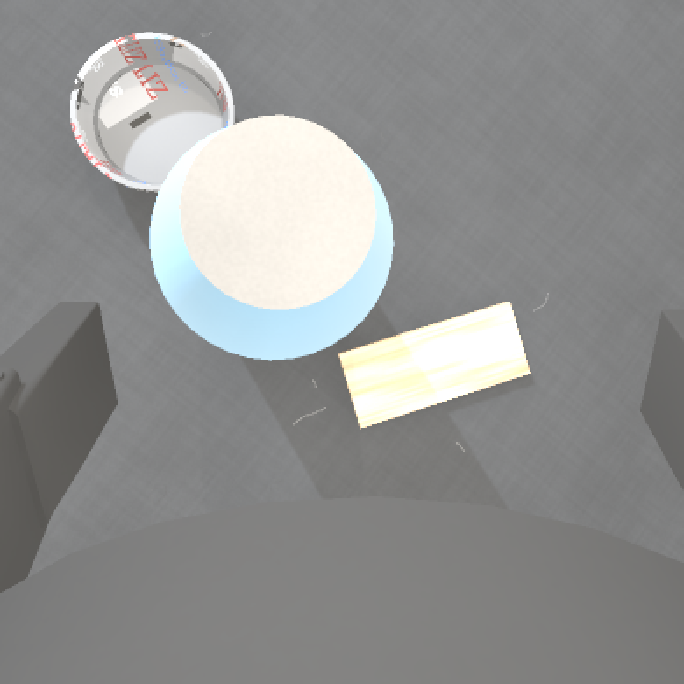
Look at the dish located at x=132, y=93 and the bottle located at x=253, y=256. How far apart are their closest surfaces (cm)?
1.0
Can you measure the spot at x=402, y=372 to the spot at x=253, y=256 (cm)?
17.0
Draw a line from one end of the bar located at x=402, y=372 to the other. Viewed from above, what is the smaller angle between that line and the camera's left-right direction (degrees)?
16
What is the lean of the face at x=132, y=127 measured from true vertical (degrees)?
90
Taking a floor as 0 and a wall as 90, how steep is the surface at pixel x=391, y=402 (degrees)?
0
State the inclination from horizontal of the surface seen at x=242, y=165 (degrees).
0
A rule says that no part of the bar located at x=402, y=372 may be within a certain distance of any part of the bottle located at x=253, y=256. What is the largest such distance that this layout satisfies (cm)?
1.6
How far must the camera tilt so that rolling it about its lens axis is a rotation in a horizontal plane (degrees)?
7
